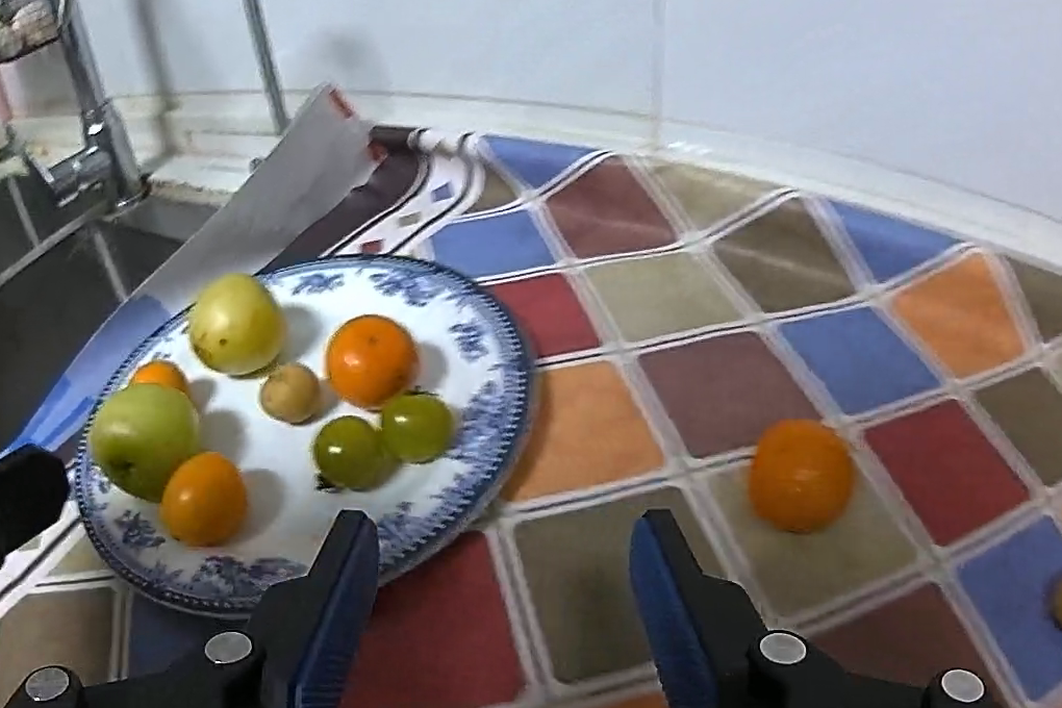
> what's the real distance the yellow-green fruit at pixel <236, 328> to the green tomato at pixel <416, 423>
about 10.3 centimeters
> What's the minimum gripper opening that fits around the green tomato at pixel <416, 423>?
about 2.9 centimeters
> Which is the closer of the two, the blue-and-white patterned china plate or the green tomato at pixel <416, 423>?
the green tomato
> What depth would a depth sensor at the camera report for the yellow-green fruit at pixel <236, 328>?
about 27.7 centimeters
